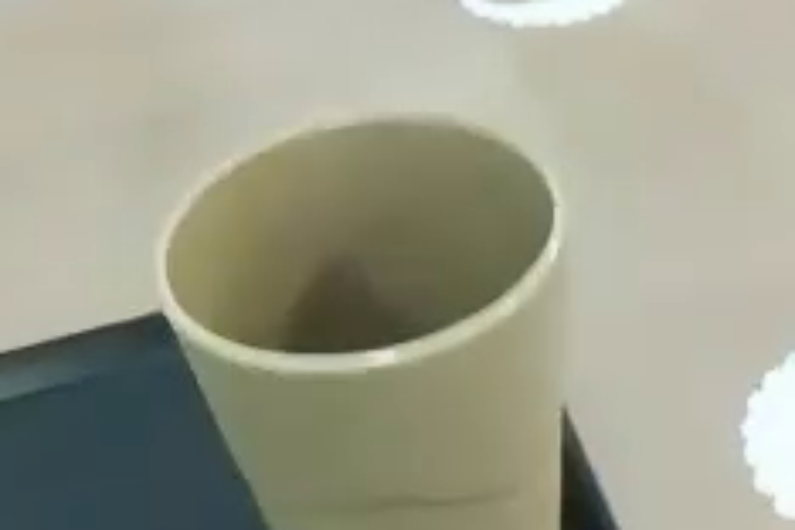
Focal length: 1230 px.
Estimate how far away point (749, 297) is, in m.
0.45
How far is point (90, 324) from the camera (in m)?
0.50
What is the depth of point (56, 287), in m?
0.52
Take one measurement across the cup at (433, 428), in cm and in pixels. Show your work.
Physical size: about 7.1 cm
Opposite edges: (219, 428), (558, 428)
Size in pixels = 558 - 219 = 339 px
